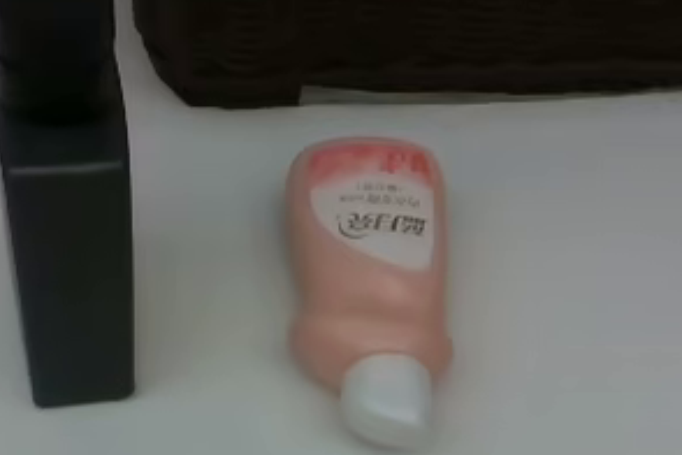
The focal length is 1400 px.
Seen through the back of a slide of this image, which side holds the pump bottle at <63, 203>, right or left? right
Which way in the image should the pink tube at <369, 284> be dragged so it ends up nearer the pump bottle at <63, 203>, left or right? left
